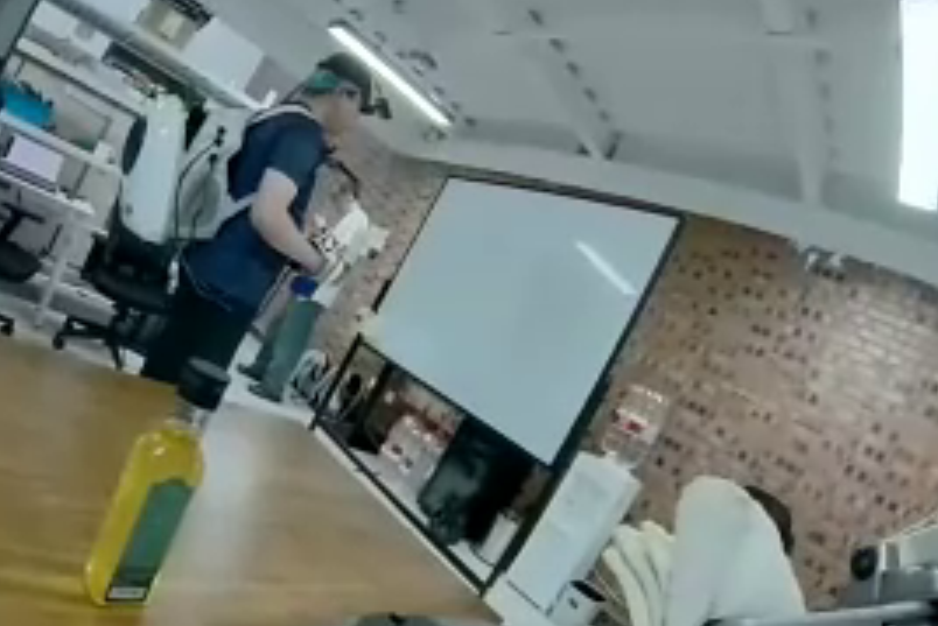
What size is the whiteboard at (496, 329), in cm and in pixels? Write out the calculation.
Real size ~ 87.4 cm
Edges: (455, 405), (569, 196)
Size in the image = sqrt((569 - 455)**2 + (405 - 196)**2) = 238 px
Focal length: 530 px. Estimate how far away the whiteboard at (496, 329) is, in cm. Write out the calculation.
Depth = focal length * real size / size in the image = 530 * 87.4 / 238 = 194.6 cm
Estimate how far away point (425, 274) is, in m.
2.25
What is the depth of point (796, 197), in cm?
267.8
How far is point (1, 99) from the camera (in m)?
2.02
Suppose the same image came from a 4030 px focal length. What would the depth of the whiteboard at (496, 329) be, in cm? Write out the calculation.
Depth = focal length * real size / size in the image = 4030 * 87.4 / 238 = 1479.9 cm
